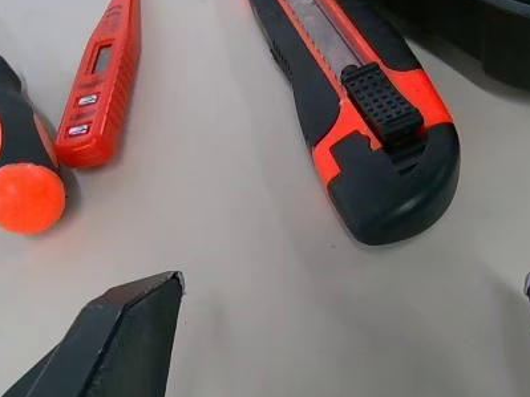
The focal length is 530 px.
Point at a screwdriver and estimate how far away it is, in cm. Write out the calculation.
Position in the image: (97, 102)
Edges: (82, 55), (136, 71)
Size in the image = sqrt((136 - 82)^2 + (71 - 55)^2) = 56 px
True size: about 1.8 cm
Distance from the camera = focal length * true size / size in the image = 530 * 1.8 / 56 = 17.0 cm
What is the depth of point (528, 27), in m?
0.124
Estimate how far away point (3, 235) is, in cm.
15.1
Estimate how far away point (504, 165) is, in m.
0.130
